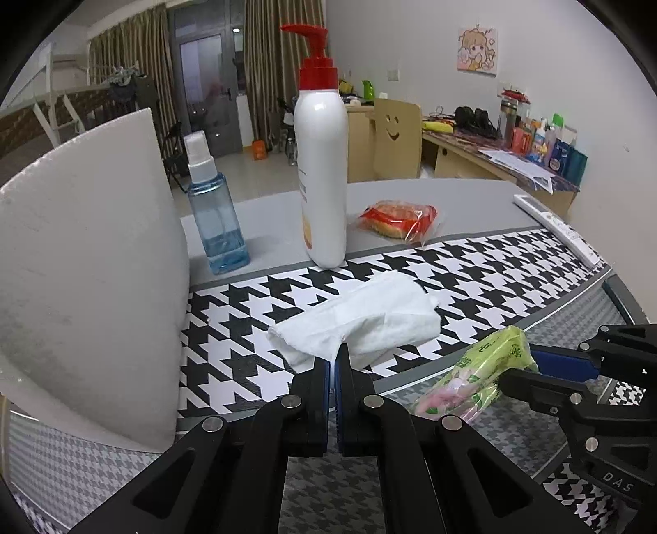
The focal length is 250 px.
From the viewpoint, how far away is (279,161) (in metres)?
2.690

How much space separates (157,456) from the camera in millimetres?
106

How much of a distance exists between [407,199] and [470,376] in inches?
11.00

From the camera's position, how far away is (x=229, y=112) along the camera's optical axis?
2.708m

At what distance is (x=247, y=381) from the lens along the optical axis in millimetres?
153

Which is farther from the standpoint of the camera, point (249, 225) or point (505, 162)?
point (505, 162)

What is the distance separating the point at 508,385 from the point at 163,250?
0.779ft

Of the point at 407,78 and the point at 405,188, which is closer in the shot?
the point at 405,188

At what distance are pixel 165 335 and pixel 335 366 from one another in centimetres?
11.8

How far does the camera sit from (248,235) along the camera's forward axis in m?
0.267

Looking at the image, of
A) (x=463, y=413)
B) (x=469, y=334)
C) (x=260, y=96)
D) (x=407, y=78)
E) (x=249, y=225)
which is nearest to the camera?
(x=463, y=413)

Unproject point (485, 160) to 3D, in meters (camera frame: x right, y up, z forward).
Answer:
(0.435, 0.353, 0.551)

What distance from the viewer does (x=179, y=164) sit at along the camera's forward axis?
247.8 centimetres

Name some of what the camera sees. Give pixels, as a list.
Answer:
- white cloth (369, 325)

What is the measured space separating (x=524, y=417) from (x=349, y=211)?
27.9 centimetres

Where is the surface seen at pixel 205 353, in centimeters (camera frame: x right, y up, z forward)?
(-9.2, -5.0, 16.6)

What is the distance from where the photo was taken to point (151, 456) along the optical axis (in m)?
0.106

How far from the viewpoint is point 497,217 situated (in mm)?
305
